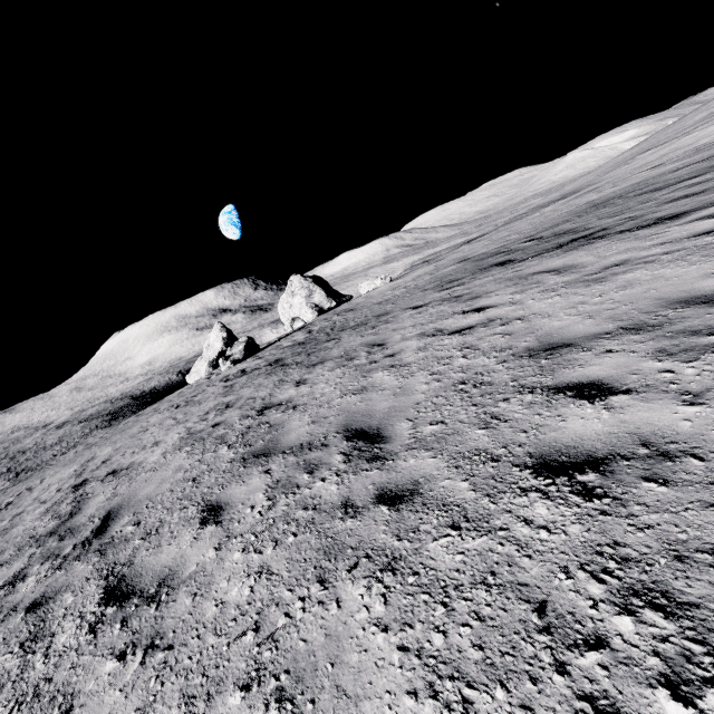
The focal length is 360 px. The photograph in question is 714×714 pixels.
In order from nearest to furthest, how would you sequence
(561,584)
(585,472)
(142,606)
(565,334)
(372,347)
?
1. (561,584)
2. (585,472)
3. (142,606)
4. (565,334)
5. (372,347)

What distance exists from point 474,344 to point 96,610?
213 inches

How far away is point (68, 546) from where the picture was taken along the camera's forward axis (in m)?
5.04

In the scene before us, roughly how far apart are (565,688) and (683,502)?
121 cm

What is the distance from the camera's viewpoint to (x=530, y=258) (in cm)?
966

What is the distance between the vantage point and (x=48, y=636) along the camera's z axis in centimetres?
324

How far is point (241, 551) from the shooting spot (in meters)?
3.20

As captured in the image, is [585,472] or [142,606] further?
[142,606]

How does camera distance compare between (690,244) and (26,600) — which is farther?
(690,244)

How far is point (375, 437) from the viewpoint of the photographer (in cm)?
415

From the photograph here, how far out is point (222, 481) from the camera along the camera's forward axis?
4812mm

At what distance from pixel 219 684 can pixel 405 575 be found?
1277 mm

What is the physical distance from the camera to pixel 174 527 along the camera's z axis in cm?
416

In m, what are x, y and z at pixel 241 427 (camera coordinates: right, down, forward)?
(-2.19, 1.34, 6.76)

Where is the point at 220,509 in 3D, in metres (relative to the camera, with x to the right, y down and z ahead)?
(-1.57, 1.75, 4.11)

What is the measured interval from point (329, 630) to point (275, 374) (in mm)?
8660

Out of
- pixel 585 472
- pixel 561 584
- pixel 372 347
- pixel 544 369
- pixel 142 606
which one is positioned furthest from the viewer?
pixel 372 347

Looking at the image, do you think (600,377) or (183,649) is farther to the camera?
(600,377)

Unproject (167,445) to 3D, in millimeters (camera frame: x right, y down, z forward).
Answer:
(-4271, 2003, 8062)

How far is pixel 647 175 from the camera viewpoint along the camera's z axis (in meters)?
15.3

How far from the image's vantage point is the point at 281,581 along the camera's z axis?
267 cm

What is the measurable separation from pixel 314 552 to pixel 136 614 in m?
1.66

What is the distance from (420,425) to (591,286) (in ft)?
12.9
